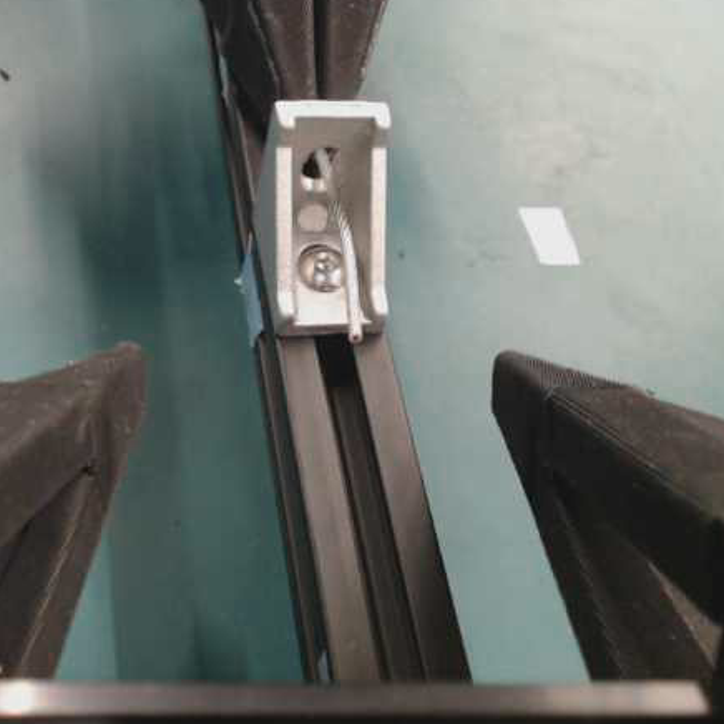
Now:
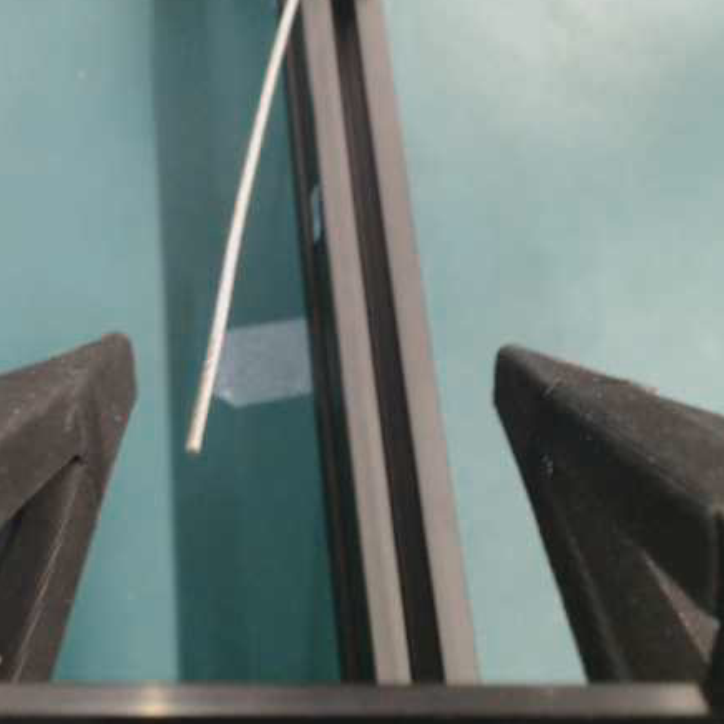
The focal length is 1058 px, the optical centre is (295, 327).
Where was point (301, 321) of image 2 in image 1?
out of view
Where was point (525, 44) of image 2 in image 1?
[589, 350]
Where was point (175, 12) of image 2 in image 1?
hidden
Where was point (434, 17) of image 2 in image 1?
[467, 332]
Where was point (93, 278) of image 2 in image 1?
out of view
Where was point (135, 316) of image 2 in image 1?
out of view
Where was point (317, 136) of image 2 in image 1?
[320, 573]
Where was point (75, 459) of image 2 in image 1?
on the gripper
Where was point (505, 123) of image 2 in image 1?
hidden
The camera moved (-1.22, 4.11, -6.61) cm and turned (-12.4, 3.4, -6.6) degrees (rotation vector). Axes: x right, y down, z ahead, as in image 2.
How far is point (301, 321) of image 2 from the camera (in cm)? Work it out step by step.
In image 1: out of view, so can't triangulate
Depth ≈ 24.2 cm
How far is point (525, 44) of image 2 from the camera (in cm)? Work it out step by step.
In image 1: (589, 350)
Lens distortion: small
Without the rotation = (589, 350) rotated by (12.4, -3.4, 6.6) degrees = (535, 151)
Parallax in y = 151 - 44 = 107 px
Pixels from centre = 151 - 327 = -176 px
Depth = (focal length × move down - pixels from centre × move ahead) / parallax = (1058 × 4.11 - (-176) × (-6.61)) / 107 = (4348.38 - 1163.36) / 107 = 3185.02 / 107 = 29.8 cm
